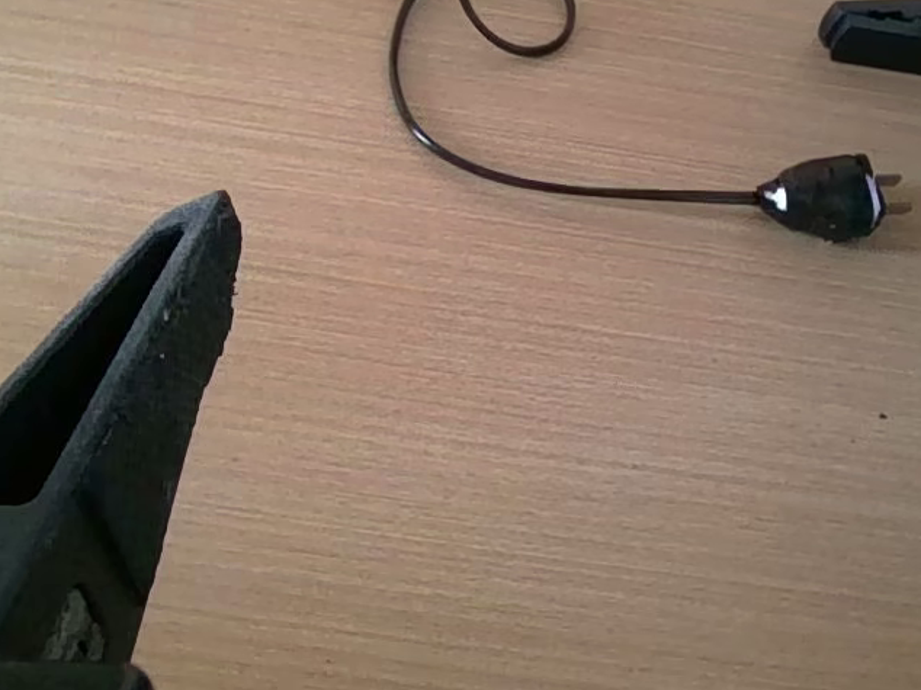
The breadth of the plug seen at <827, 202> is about 34 millimetres.
